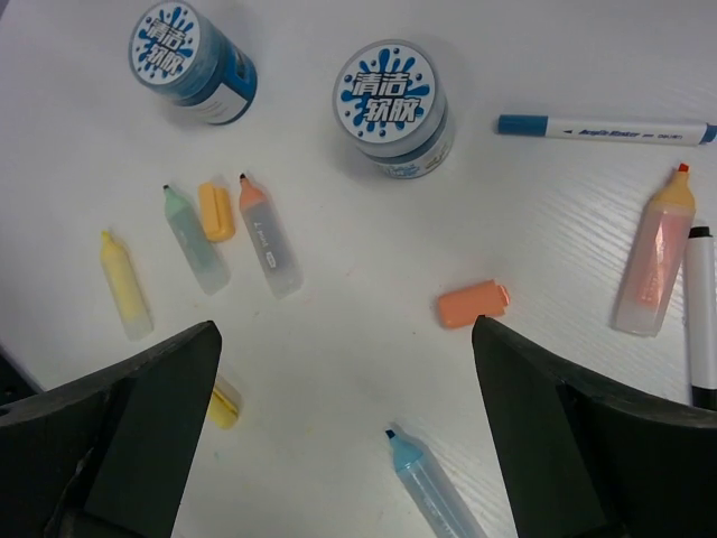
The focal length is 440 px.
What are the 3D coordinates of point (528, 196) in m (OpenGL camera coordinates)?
(0.109, 0.049, -0.288)

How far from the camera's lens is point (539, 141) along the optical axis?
288mm

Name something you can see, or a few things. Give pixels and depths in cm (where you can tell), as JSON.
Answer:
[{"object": "clear-capped markers", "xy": [269, 238]}, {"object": "blue-and-white rolls", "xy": [392, 107], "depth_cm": 24.8}, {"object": "short orange stick", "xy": [473, 303], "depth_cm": 27.9}]

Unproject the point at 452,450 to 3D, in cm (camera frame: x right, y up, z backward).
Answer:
(6.1, -11.8, -29.3)

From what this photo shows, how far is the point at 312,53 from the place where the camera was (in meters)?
0.34

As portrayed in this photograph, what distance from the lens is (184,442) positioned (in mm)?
121

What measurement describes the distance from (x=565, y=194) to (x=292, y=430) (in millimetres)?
251

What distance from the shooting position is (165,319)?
370 millimetres

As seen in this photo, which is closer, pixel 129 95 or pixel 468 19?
pixel 468 19

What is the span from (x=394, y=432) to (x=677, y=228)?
8.48 inches

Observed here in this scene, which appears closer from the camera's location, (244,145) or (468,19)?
(468,19)

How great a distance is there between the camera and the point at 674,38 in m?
0.27

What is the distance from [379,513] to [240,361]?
0.15 m

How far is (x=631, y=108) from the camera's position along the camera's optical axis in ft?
0.89

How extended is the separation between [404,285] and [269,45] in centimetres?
22.3

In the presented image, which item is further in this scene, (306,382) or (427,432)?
(306,382)

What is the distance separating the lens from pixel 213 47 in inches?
11.93

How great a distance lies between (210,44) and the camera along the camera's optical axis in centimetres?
30.1
